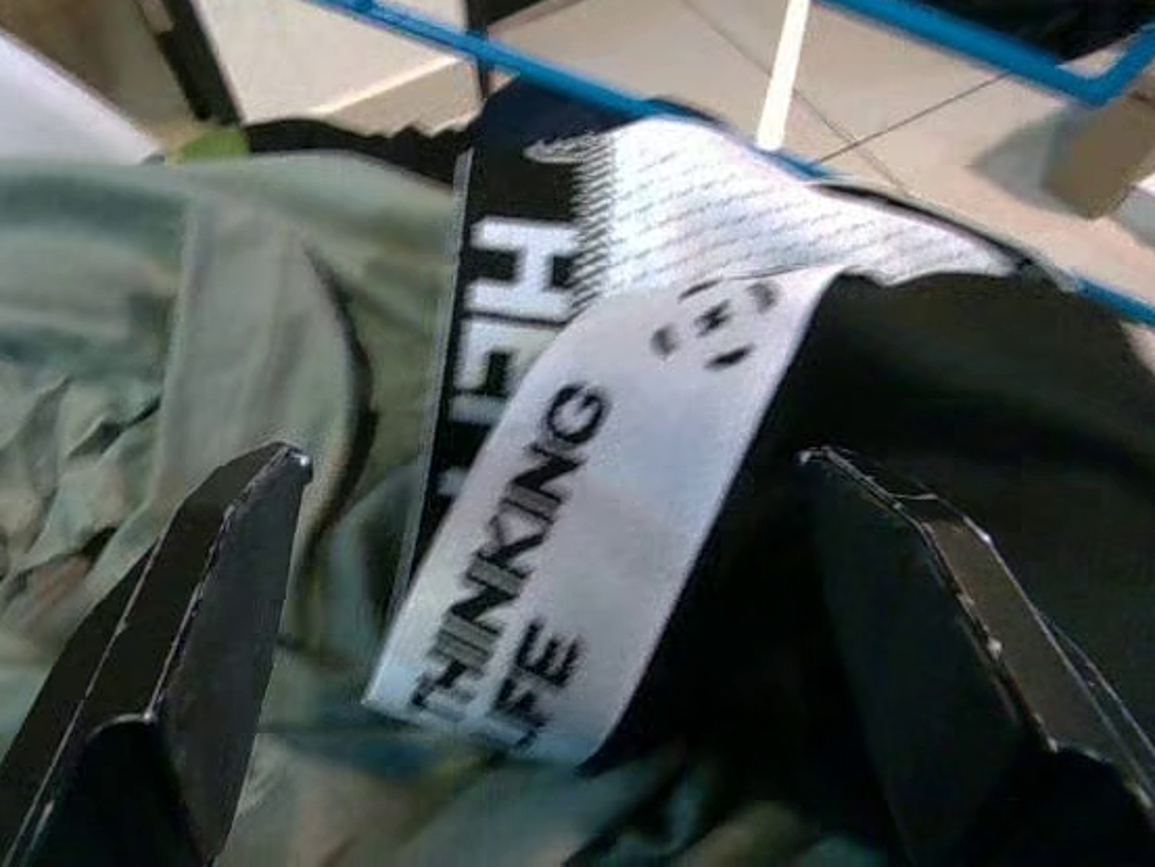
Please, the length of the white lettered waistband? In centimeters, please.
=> 7.6 cm.
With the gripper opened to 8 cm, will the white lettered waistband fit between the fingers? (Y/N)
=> Y.
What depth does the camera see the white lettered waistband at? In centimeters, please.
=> 12.0 cm.
